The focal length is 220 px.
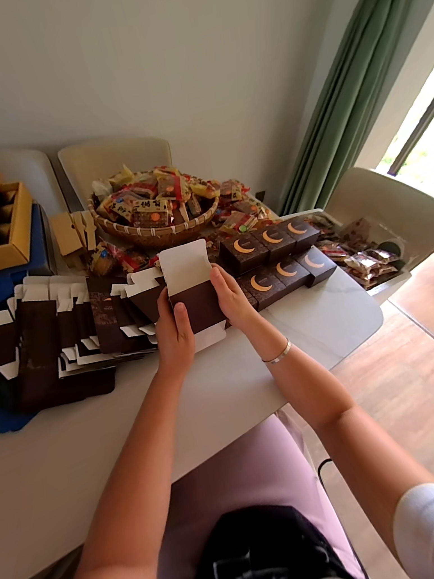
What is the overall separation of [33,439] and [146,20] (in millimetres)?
1568

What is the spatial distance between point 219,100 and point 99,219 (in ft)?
4.094

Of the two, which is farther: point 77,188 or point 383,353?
point 383,353

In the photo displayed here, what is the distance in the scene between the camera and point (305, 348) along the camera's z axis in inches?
19.14

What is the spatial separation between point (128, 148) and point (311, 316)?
91.9 centimetres

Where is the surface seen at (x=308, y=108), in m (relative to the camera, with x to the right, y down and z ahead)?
(0.546, -1.074, 1.311)

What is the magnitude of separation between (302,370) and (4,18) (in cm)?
147.8

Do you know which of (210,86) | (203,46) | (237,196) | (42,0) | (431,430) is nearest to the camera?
(237,196)

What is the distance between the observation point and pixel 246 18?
108.4cm

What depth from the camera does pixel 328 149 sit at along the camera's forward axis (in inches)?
44.26

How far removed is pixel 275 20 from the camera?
1095mm

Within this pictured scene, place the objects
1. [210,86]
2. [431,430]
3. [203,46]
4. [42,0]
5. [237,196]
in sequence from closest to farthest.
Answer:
[237,196] < [42,0] < [431,430] < [203,46] < [210,86]

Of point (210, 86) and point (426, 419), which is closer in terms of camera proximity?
point (426, 419)

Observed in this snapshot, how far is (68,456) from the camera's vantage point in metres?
0.356

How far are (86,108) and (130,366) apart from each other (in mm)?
1334

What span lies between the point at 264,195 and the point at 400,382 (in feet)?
4.532

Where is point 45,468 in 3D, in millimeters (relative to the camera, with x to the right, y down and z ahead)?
(-266, 278, 342)

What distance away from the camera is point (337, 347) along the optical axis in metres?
0.478

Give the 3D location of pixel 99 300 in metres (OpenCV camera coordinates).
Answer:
(-0.236, 0.022, 0.444)

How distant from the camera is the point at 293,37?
3.718 ft

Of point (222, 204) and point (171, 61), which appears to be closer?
point (222, 204)

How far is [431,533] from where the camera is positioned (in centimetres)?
20.0

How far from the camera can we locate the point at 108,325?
1.361ft
